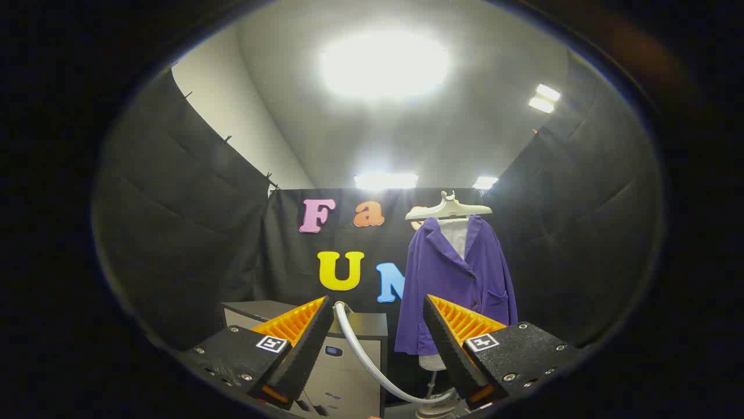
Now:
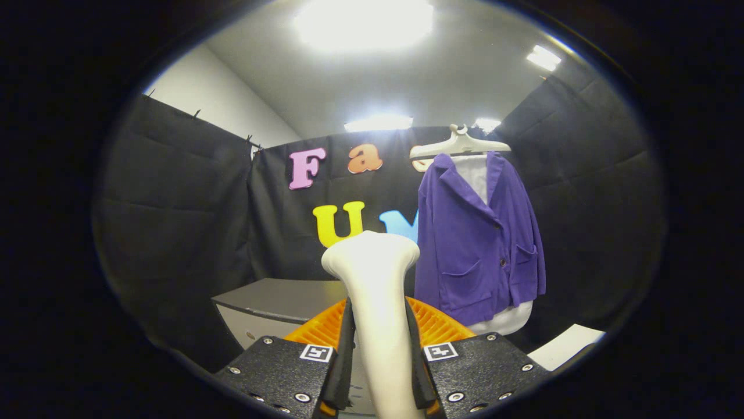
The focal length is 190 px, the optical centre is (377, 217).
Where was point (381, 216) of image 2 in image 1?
[378, 266]
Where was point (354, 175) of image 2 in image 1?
[358, 228]
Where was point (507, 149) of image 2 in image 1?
[488, 211]
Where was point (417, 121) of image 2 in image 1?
[420, 182]
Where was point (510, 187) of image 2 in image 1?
[486, 244]
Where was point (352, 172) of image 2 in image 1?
[357, 225]
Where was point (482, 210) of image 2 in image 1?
[458, 264]
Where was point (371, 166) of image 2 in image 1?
[374, 222]
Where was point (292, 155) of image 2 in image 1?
[305, 201]
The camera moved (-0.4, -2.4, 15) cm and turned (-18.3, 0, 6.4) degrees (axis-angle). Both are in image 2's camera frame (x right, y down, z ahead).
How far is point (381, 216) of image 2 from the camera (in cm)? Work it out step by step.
Same point in image 1: (378, 266)
Lens distortion: too large to triangulate
Estimated depth: about 111.9 cm
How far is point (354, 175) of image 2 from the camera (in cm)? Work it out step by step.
Same point in image 1: (358, 228)
Lens distortion: small
Without the rotation = (358, 228) rotated by (18.3, 0, -6.4) degrees = (355, 168)
Shift in y = 168 - 175 = -7 px, too small to triangulate
Estimated depth: about 117.9 cm
